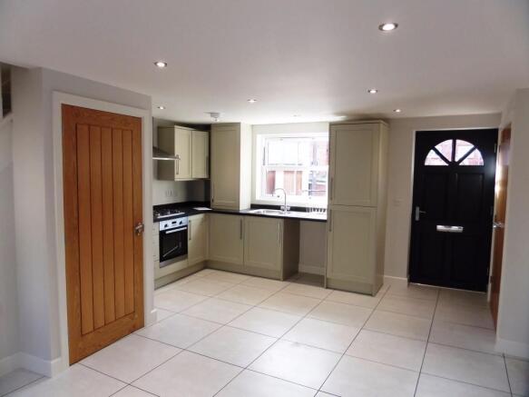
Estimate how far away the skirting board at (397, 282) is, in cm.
491.5
